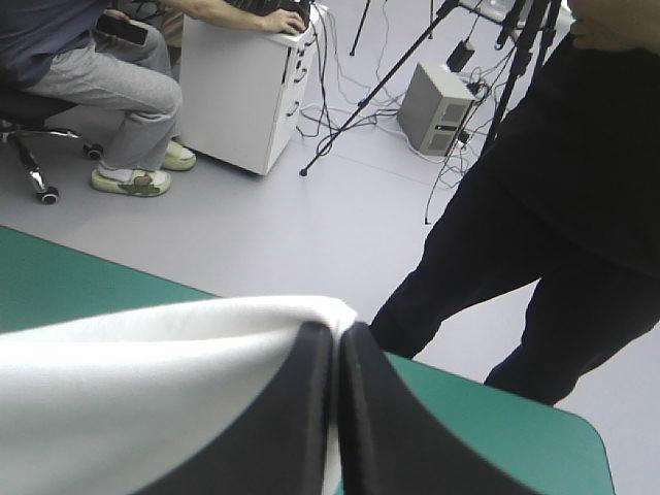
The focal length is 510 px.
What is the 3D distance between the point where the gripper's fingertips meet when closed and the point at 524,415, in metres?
0.58

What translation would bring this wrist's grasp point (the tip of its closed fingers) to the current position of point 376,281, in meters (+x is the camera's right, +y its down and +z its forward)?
(0.158, 0.159, 1.567)

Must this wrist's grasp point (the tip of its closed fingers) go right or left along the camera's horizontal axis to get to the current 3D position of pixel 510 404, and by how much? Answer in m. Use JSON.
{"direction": "right", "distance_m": 0.218}

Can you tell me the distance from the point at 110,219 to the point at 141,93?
1.424 ft

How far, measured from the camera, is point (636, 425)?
149.0 centimetres

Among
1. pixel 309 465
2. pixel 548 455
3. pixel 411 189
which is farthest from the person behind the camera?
pixel 411 189

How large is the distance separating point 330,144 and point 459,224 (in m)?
1.40

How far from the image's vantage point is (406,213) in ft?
6.62

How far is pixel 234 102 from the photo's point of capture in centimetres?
171.7

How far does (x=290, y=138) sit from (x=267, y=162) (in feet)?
1.29

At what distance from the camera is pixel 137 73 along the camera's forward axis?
1.36 m

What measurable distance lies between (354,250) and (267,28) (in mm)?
769

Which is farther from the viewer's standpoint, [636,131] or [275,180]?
[275,180]

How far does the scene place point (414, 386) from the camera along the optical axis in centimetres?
60.0

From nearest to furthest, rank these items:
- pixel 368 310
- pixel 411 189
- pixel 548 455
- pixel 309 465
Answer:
pixel 309 465
pixel 548 455
pixel 368 310
pixel 411 189

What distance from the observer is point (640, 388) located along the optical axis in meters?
1.60

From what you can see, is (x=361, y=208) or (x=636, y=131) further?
(x=361, y=208)

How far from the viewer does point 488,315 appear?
5.489ft

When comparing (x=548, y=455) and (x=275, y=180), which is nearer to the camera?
(x=548, y=455)

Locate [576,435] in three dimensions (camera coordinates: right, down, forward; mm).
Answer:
(294, 252, 610)

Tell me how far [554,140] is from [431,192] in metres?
1.49

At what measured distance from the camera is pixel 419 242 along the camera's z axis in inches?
74.86

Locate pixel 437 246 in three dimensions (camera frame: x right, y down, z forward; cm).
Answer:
(19.8, 4.2, 92.6)

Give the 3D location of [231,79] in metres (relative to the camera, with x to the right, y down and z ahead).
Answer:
(-0.317, -0.469, 1.667)

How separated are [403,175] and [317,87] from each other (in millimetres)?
680

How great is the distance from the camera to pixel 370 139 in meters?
2.38

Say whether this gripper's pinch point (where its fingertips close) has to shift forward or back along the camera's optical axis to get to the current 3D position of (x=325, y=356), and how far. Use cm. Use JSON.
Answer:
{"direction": "back", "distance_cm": 2.3}
